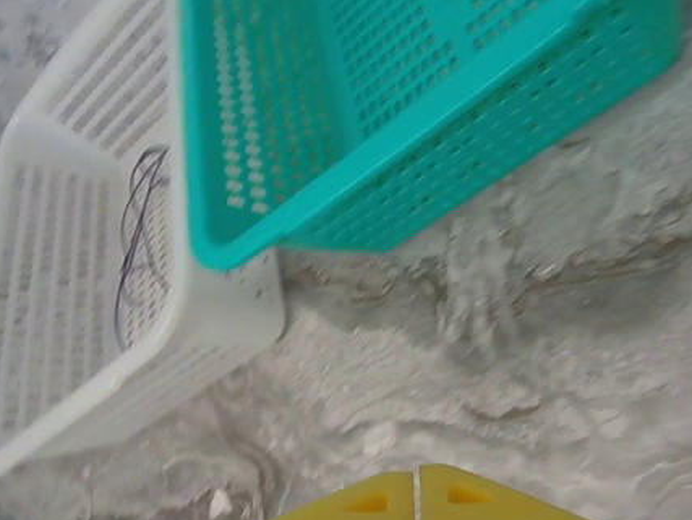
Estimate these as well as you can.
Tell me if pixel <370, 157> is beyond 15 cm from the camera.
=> yes
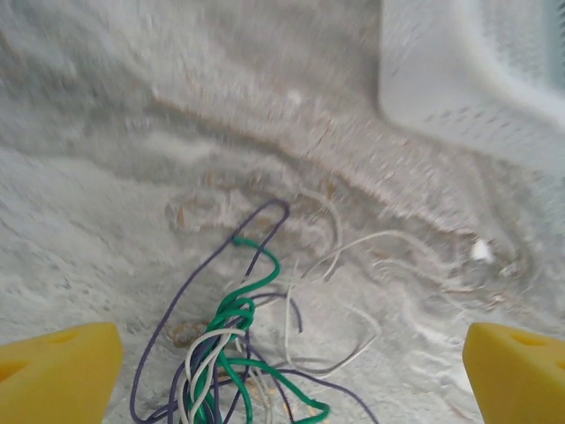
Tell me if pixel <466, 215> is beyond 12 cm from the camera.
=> yes
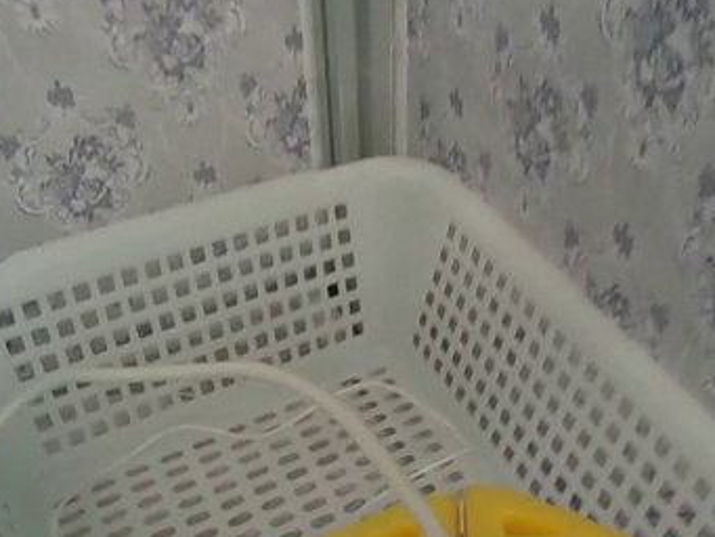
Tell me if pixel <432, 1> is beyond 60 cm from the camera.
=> no
